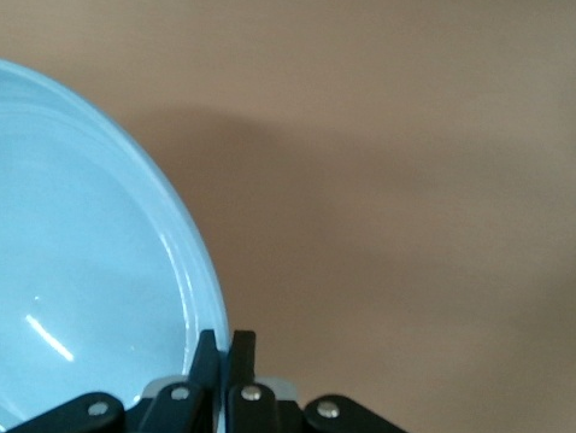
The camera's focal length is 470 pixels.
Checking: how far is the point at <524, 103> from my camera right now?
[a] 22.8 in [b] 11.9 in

[b] 11.9 in

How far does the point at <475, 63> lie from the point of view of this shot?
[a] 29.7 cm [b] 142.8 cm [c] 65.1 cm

[a] 29.7 cm

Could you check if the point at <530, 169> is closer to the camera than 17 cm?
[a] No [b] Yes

[a] No

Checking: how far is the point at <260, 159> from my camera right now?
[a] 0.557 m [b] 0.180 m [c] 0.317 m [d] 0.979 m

[c] 0.317 m

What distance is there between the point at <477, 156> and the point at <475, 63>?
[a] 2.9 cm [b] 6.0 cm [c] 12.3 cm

[b] 6.0 cm

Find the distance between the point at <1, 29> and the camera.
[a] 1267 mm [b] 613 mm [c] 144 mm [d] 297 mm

[d] 297 mm

